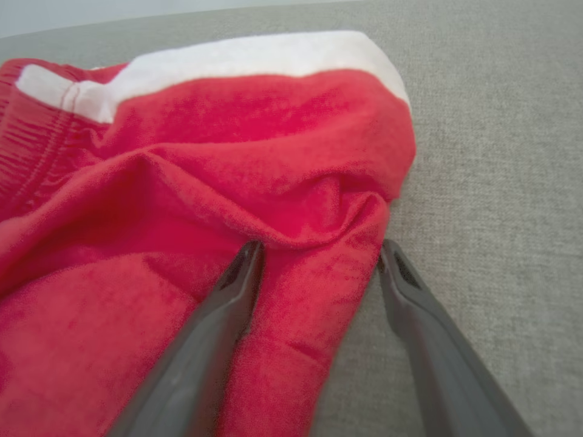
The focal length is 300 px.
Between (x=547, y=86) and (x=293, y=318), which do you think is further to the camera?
(x=547, y=86)

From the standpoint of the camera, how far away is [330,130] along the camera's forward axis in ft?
0.301

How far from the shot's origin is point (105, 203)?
0.109 m

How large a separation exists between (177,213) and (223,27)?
209 mm

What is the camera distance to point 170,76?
11.2 cm

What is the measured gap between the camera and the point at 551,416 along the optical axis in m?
0.064

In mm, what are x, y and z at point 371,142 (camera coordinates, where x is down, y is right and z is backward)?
(-23, 25, -92)

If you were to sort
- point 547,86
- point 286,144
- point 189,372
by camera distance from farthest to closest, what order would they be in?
point 547,86 → point 286,144 → point 189,372

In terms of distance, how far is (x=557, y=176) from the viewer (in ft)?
0.326

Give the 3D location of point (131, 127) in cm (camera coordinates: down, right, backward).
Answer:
(-3.1, -5.5, -11.3)

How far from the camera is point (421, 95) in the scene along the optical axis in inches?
5.59

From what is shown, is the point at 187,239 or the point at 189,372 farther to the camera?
the point at 187,239

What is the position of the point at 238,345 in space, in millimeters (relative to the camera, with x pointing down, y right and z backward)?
(37, -16, -86)

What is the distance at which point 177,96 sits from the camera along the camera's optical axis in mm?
108

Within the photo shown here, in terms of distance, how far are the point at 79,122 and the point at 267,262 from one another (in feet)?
0.295

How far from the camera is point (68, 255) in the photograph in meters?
0.112

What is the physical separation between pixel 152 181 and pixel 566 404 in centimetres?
14.0

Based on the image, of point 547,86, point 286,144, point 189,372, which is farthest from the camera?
point 547,86

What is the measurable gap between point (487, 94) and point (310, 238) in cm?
11.5

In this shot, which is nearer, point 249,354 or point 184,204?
point 249,354

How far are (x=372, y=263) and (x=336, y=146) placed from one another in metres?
0.038

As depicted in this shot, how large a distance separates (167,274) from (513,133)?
0.146m

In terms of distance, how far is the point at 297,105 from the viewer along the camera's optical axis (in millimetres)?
99
